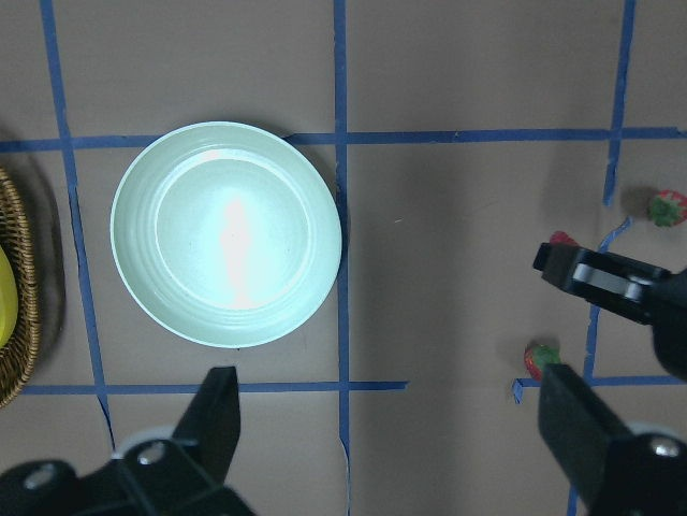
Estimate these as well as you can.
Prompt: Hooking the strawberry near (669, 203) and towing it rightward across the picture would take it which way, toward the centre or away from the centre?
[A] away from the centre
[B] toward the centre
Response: [A] away from the centre

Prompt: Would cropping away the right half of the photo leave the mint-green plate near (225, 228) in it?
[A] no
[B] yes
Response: [B] yes

